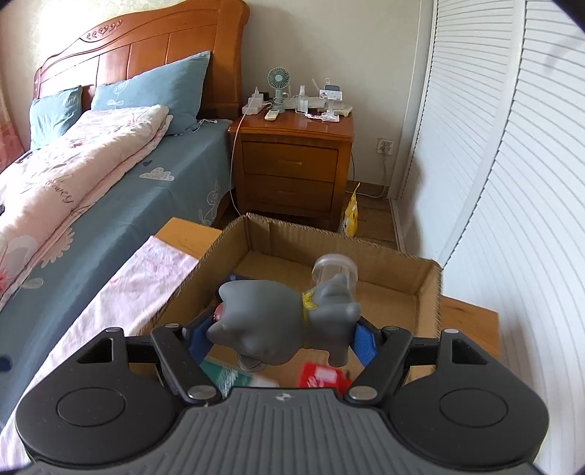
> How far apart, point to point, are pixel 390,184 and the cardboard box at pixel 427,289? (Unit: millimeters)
Approximately 1258 millimetres.
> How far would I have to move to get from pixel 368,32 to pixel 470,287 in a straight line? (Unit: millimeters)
They're about 1131 millimetres apart.
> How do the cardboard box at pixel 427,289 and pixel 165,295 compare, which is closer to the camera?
Looks like the cardboard box at pixel 427,289.
